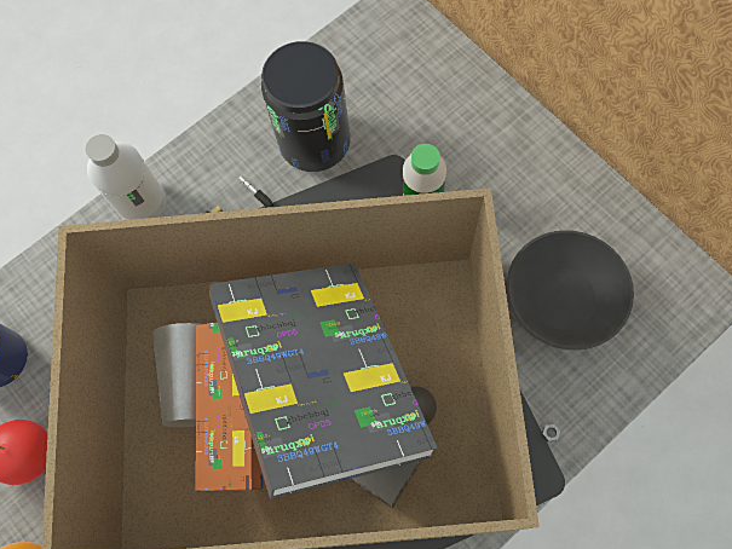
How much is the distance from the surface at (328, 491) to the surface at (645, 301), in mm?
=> Roughly 400 millimeters.
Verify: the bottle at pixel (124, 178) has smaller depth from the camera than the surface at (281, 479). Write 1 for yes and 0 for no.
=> 0
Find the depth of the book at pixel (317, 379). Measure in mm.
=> Roughly 681 millimeters.
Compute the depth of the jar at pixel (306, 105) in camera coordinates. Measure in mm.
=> Roughly 786 millimeters.
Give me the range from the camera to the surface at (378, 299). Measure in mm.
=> Roughly 860 millimeters.
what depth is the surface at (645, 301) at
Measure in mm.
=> Roughly 849 millimeters.
